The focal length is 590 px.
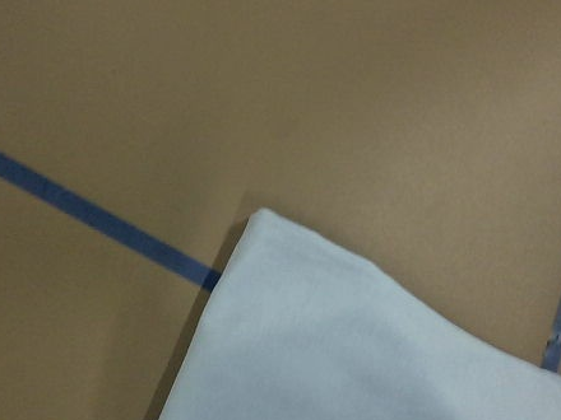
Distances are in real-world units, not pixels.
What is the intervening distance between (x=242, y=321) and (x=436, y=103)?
160mm

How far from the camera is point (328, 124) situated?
0.31m

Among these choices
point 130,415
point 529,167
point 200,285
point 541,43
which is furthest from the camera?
point 541,43

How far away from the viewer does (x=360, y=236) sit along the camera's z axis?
0.30 m

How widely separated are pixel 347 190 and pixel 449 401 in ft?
0.37

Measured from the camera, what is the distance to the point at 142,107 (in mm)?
281

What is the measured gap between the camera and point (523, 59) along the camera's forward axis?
1.159 ft

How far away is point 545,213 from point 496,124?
5.5 cm

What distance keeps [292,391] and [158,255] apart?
0.09 m

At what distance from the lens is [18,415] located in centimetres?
23.4

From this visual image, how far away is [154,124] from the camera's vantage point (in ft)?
0.92

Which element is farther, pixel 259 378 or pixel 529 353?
pixel 529 353

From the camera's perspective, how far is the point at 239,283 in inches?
10.53

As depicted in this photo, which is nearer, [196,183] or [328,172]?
[196,183]

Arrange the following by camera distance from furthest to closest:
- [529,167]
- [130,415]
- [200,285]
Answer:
[529,167]
[200,285]
[130,415]

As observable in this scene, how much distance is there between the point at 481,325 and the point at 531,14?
7.34 inches

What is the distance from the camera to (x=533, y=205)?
0.33m

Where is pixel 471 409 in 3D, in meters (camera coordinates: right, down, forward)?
(0.092, 0.097, 0.292)

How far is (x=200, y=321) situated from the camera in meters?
0.26

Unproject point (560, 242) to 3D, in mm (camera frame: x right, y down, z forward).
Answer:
(150, 18, 331)

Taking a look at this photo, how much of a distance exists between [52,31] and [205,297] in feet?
0.48

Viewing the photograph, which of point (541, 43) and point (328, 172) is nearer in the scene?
point (328, 172)

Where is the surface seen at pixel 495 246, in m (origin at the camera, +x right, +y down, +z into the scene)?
(0.111, 0.019, 0.318)
